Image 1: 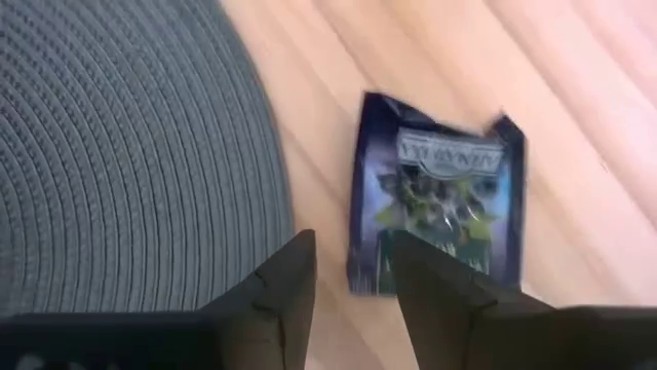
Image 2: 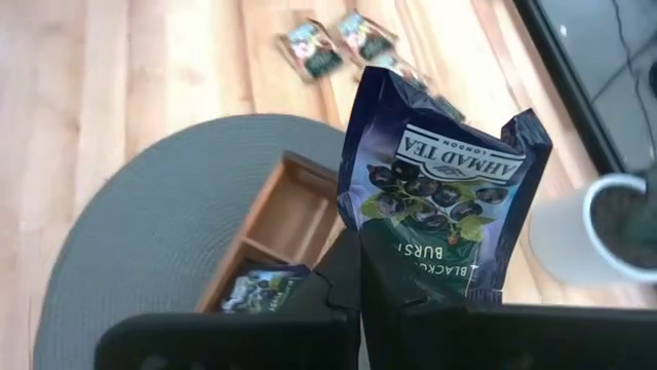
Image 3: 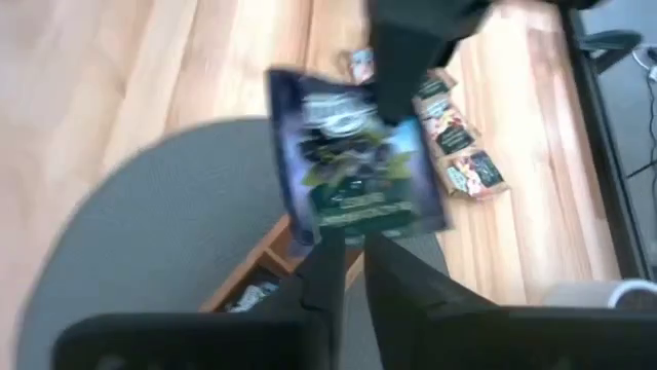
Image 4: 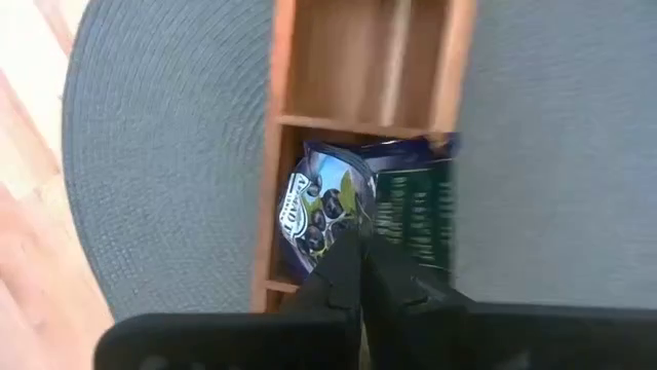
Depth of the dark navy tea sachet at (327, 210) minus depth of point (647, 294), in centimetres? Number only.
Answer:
-4.2
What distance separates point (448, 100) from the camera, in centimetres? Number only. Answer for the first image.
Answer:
12.9
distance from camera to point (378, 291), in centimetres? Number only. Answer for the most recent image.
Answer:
7.6
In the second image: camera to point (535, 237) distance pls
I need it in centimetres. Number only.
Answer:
34.4
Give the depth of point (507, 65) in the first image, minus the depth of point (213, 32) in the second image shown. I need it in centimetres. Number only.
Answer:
-27.8
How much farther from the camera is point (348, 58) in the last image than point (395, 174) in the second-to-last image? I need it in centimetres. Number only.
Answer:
4.2
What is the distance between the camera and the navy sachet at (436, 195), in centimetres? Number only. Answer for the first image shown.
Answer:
11.7
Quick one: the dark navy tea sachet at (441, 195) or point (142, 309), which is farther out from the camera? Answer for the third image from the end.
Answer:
point (142, 309)
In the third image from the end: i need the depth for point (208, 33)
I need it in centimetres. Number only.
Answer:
40.6
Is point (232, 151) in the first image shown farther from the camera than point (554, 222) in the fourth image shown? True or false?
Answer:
False.
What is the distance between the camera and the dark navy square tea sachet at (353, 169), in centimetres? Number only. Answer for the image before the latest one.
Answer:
13.3
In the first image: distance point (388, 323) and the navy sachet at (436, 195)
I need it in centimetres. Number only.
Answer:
5.2
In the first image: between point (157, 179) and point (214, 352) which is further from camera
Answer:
point (157, 179)
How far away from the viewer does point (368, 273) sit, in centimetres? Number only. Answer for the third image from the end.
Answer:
8.3
